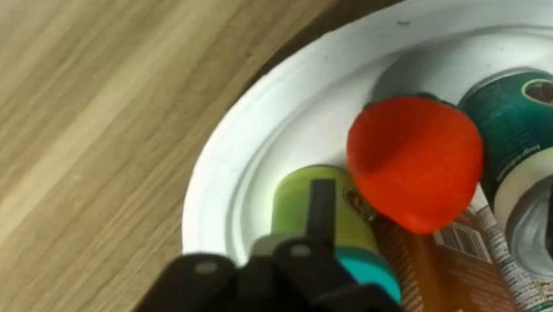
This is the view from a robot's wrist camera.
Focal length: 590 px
the spot at pixel column 230, row 290 range from camera: 0.114 m
the spot at pixel column 185, row 36 range from camera: 0.200 m
the spot at pixel column 295, row 2 range from camera: 0.193 m
the spot at pixel column 300, row 184 range from camera: 0.230 m
the spot at pixel column 45, row 212 range from camera: 0.251 m
the spot at pixel column 202, row 245 range from camera: 0.235 m
estimated 3D distance, the spot at pixel column 45, row 212 to the spot at pixel column 192, row 184: 0.073 m
